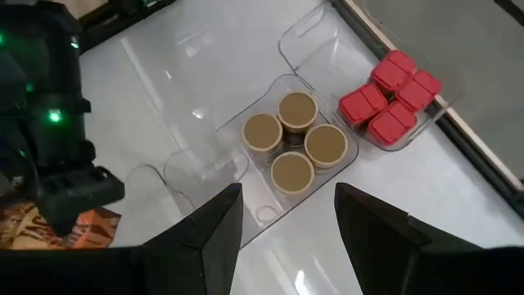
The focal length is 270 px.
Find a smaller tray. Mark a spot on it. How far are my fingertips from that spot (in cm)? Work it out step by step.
Where the fingertips would meet: pixel (291, 193), depth ~ 10.9 cm
Smaller tray: pixel (195, 183), depth ~ 48.6 cm
Forward = object depth - fingertip depth = 48.6 - 10.9 = 37.7 cm
Right of the fingertips ~ -14.0 cm
Down from the fingertips ~ 4.8 cm
Distance = sqrt(forward**2 + right**2 + down**2) = sqrt(37.7**2 + (-14.0)**2 + 4.8**2) = 40.5 cm
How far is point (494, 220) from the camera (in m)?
0.425
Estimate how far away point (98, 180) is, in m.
0.217
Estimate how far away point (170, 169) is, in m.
0.497
